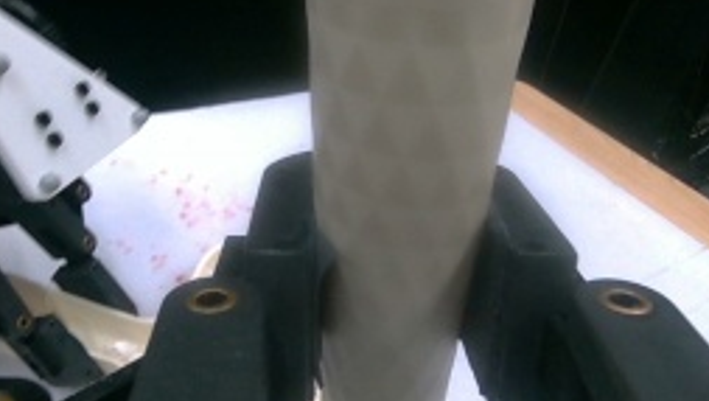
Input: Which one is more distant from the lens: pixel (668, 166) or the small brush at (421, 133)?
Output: pixel (668, 166)
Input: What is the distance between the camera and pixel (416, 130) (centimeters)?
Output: roughly 7.0 centimeters
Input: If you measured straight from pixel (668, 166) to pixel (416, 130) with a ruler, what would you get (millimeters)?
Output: roughly 1927 millimeters
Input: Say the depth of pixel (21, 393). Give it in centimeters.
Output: roughly 5.9 centimeters
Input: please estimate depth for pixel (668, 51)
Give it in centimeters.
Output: roughly 138.3 centimeters
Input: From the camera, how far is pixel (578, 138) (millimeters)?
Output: roughly 558 millimeters
